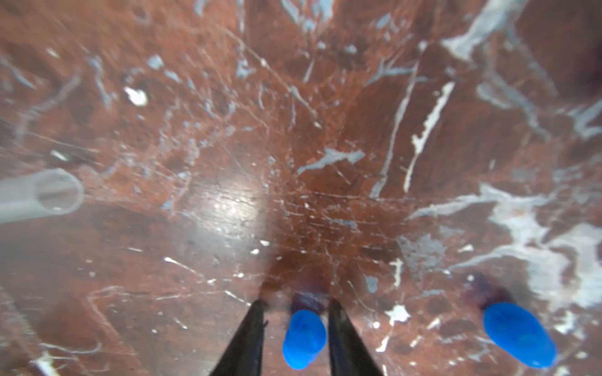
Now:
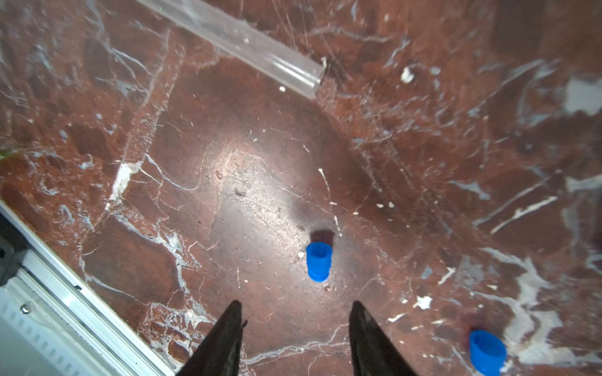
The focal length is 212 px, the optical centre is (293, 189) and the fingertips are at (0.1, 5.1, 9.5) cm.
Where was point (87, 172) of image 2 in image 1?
out of view
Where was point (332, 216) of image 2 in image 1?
[223, 293]
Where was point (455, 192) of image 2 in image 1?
[317, 179]
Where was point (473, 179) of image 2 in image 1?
[322, 148]
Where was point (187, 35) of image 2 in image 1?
out of view
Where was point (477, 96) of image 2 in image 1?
[229, 45]
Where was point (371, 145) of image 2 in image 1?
[184, 199]
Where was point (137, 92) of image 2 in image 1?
out of view
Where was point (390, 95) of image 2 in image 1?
[144, 133]
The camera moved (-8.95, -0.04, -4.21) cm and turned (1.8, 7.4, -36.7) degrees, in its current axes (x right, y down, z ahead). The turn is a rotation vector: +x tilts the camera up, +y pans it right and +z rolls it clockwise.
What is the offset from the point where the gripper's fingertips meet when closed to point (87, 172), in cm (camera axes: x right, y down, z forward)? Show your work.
Same point in image 1: out of view, so can't triangulate
Depth ~ 16.1 cm
Right of the camera = (x - centre x) * depth / focal length = (87 - 293) * 16.1 / 212 = -15.6 cm
Down from the camera = (y - centre y) * depth / focal length = (172 - 189) * 16.1 / 212 = -1.3 cm
From the fingertips = (right, down, depth) - fingertips = (-15.6, -1.3, 16.1) - (0.1, 5.1, 9.5) = (-15.7, -6.4, 6.6) cm
Is that point where the fingertips would close? no
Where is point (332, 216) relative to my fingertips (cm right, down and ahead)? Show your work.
Same point in image 1: (223, 293)
Lens distortion: small
Without the rotation = (223, 293) rotated by (-1.8, -7.4, 36.7) degrees = (136, 232)
Parallax in x = 136 - 332 = -196 px
Pixels from centre = 136 - 293 = -157 px
Depth = (focal length * move right - pixels from centre * move ahead) / parallax = (212 * (-8.95) - (-157) * (-4.21)) / (-196) = (-1897.4 - 660.97) / (-196) = -2558.37 / (-196) = 13.1 cm
Right of the camera = (x - centre x) * depth / focal length = (332 - 293) * 13.1 / 212 = 2.4 cm
Down from the camera = (y - centre y) * depth / focal length = (216 - 189) * 13.1 / 212 = 1.7 cm
From the fingertips = (right, down, depth) - fingertips = (2.4, 1.7, 13.1) - (0.1, 5.1, 9.5) = (2.3, -3.4, 3.6) cm
Is that point where the fingertips would close? no
